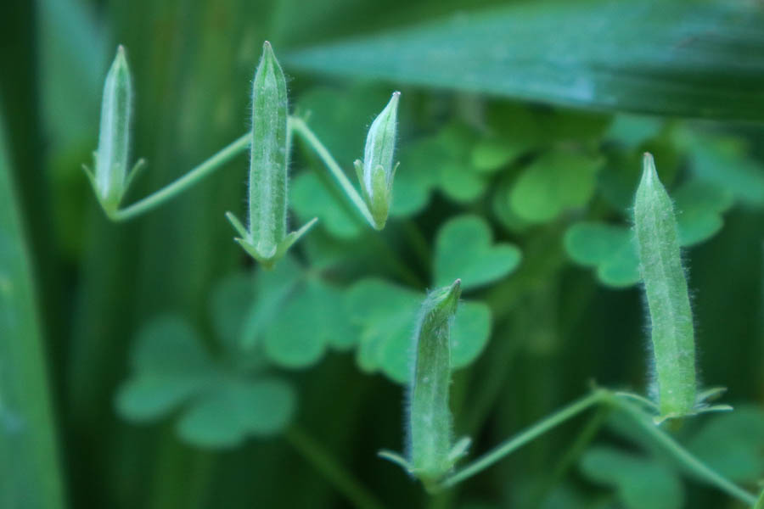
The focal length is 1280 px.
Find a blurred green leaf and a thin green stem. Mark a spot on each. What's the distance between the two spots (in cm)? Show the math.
Blurred green leaf: pixel (620, 237), depth ≈ 10.0 cm
Thin green stem: pixel (523, 438), depth ≈ 8.4 cm
Gap across the image ≈ 1.6 cm
Depth gap = 10.0 − 8.4 = 1.6 cm
Straight-line distance = √(gap across the image² + depth gap²) = √(1.6² + 1.6²) = 2.3 cm
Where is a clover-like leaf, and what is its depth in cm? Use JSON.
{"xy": [200, 388], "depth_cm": 11.9}
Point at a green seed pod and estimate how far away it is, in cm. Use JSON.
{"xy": [665, 293], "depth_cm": 7.2}
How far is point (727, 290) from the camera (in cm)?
12.8
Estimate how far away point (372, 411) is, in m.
0.126
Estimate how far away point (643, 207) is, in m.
0.072
